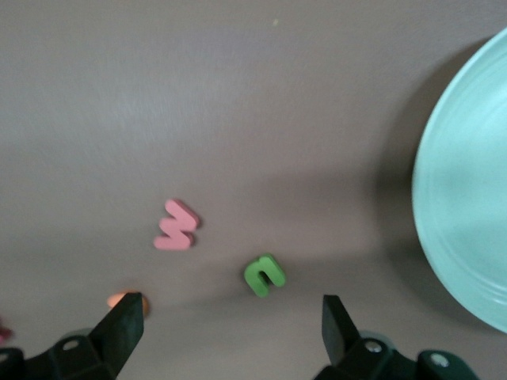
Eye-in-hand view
(1) what's the in-plane offset to the blue plate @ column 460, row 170 from the tool tip's line
(Unit: cm) Digits only. Use signs: + is left and up.
Solution: [-14.0, 6.9]
(2) Ignoring left-right and up-down, how far ahead of the fingers along the gripper's axis is the blue plate? (Unit: cm) Digits only.
Solution: 3.4
